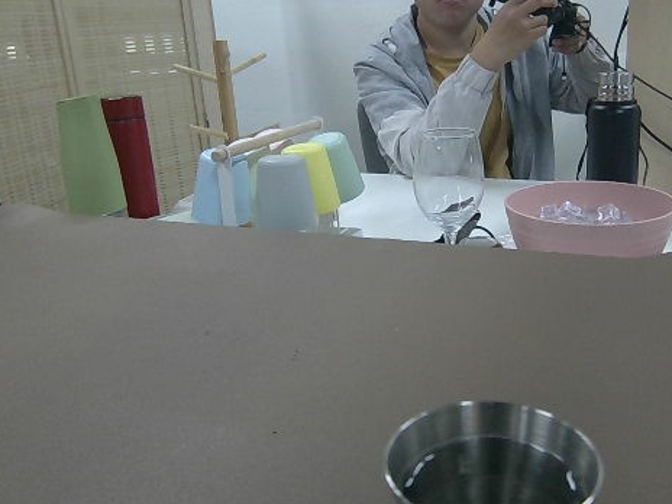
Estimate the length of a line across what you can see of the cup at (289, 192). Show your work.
True size ≈ 6.5 cm
Edge pixels: (255, 192), (312, 192)
Apparent size = 312 − 255 = 57 px
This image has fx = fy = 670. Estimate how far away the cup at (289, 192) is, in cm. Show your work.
Depth = focal length × true size / apparent size = 670 × 6.5 / 57 = 76.4 cm
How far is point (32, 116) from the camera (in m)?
1.482
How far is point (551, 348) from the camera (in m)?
0.437
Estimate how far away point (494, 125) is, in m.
1.451
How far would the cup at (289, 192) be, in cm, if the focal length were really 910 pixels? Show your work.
Depth = focal length × true size / apparent size = 910 × 6.5 / 57 = 103.8 cm
